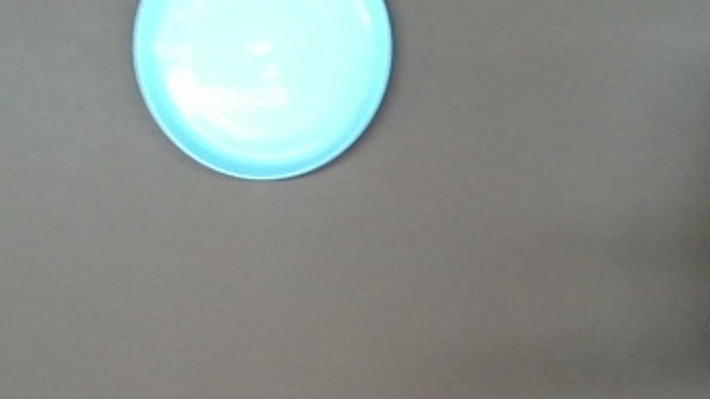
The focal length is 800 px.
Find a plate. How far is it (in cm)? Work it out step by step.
Pixel: (260, 19)
Edges: (134, 46), (392, 46)
Apparent size = 392 - 134 = 258 px
Physical size ≈ 18.7 cm
Distance = focal length × physical size / apparent size = 800 × 18.7 / 258 = 58.0 cm
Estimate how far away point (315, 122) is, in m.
0.591
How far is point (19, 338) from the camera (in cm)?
64.2
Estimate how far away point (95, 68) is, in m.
0.598
